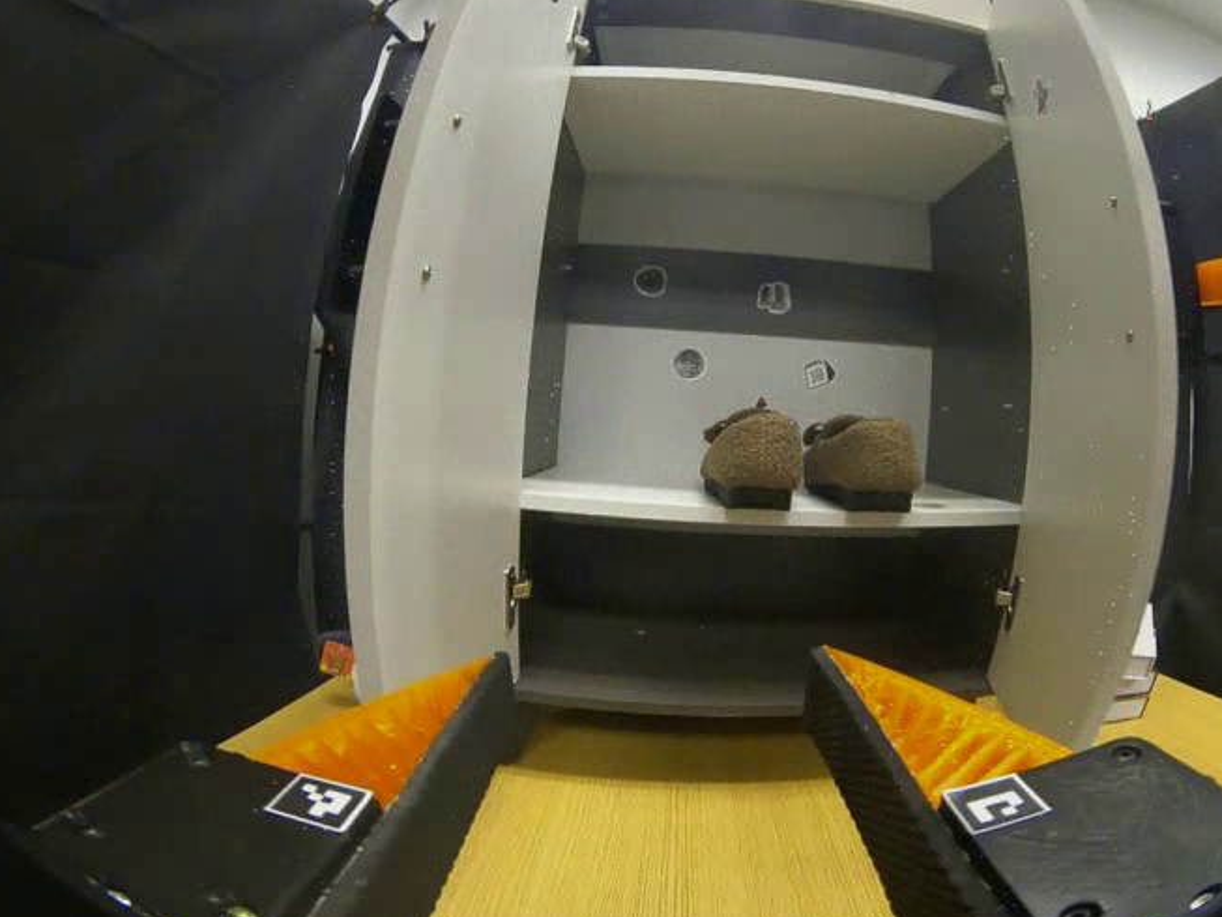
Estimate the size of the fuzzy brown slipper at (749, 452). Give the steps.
Real size ≈ 7.5 cm
Edge pixels: (707, 450), (799, 456)
Size in pixels = √((799 - 707)² + (456 - 450)²) = 92 px
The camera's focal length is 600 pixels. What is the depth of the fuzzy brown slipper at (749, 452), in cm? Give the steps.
Depth = focal length · real size / size in pixels = 600 · 7.5 / 92 = 48.9 cm
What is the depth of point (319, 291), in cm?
100.3
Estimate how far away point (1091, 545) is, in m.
0.334
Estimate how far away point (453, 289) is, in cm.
30.7
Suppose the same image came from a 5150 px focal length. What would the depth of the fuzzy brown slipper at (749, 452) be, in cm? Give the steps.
Depth = focal length · real size / size in pixels = 5150 · 7.5 / 92 = 419.8 cm
